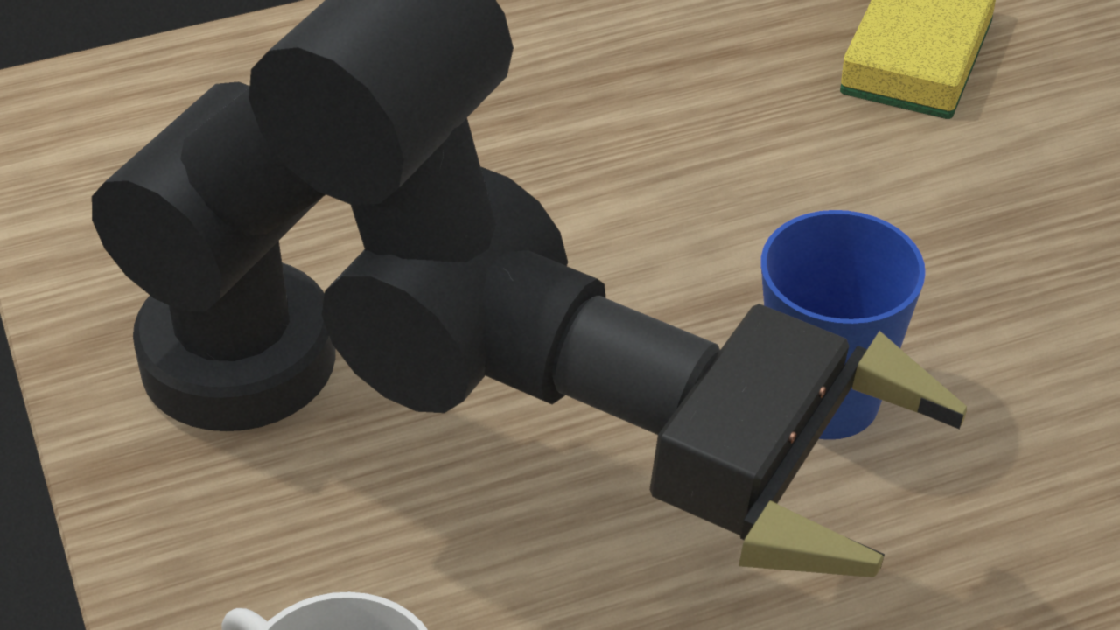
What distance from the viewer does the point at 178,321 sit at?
107.1 centimetres

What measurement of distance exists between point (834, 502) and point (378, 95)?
357 millimetres

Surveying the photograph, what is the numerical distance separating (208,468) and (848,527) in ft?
1.112

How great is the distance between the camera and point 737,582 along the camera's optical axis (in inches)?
40.00

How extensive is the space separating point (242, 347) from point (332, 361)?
5.8 centimetres

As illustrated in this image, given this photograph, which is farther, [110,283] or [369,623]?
[110,283]

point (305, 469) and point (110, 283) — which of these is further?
point (110, 283)

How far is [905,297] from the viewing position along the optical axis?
3.450 ft

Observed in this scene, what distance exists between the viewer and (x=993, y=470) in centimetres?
106.7

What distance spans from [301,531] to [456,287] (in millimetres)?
196

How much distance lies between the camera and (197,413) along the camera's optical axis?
3.533 ft

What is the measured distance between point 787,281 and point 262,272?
0.911 feet

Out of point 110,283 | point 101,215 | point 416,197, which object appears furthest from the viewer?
point 110,283

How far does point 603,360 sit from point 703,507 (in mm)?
82

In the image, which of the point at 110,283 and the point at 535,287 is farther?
the point at 110,283

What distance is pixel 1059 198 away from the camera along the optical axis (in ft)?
3.998

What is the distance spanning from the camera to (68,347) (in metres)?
1.134

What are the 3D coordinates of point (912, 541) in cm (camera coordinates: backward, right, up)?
(-103.4, 18.1, -11.6)

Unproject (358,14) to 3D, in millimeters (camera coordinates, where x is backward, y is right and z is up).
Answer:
(-866, -87, 130)

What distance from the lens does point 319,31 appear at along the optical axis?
858 mm

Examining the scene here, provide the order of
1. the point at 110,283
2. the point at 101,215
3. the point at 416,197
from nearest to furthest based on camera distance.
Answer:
the point at 416,197, the point at 101,215, the point at 110,283

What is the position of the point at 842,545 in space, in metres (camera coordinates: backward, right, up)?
(-0.851, 0.120, -0.098)

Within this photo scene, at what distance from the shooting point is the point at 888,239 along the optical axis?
3.459 feet
